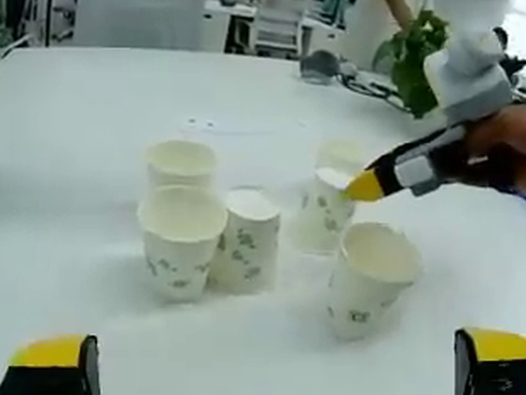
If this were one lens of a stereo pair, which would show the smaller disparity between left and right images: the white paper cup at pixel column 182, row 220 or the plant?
the plant
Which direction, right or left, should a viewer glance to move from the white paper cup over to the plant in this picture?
right
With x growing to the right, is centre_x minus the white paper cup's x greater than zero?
yes
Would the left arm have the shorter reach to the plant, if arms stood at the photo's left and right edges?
no
